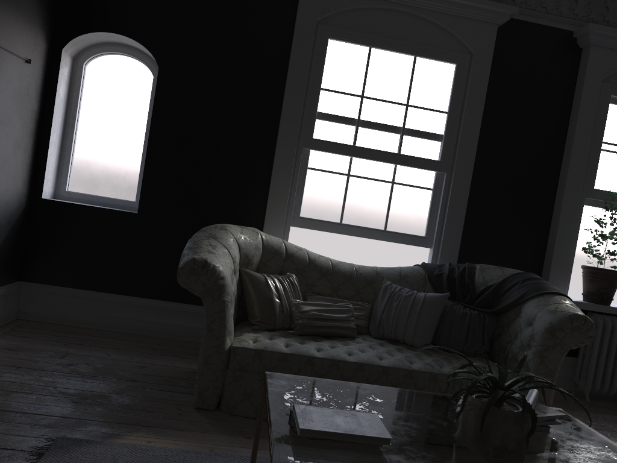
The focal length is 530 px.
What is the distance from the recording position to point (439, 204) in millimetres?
5034

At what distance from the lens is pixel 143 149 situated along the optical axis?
5065 mm

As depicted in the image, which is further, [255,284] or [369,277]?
[369,277]

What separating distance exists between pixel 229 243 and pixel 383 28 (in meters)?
2.54

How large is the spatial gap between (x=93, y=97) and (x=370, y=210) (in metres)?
2.82

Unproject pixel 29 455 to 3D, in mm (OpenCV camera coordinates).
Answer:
(-1274, 975, 2442)

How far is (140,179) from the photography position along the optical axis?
508cm

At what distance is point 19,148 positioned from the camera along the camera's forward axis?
4329mm

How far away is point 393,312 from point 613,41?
133 inches

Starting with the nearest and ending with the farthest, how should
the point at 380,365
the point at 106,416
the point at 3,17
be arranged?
the point at 106,416
the point at 380,365
the point at 3,17

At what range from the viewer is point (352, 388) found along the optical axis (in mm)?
2364

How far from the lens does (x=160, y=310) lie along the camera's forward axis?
4.86m

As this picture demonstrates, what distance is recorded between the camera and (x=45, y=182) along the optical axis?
4736 millimetres

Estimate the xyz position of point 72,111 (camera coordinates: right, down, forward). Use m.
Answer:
(-2.20, -1.21, 4.97)

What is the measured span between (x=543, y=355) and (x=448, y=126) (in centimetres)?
233

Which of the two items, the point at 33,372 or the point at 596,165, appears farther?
the point at 596,165

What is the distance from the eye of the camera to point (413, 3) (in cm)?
479

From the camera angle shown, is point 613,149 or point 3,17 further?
point 613,149

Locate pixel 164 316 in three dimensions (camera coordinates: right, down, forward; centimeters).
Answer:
(-131, 67, 487)

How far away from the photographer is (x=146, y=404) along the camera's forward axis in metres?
3.27

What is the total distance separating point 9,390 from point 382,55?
3948 millimetres

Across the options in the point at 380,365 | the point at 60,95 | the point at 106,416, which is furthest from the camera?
the point at 60,95

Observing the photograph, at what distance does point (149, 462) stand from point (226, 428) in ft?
1.99
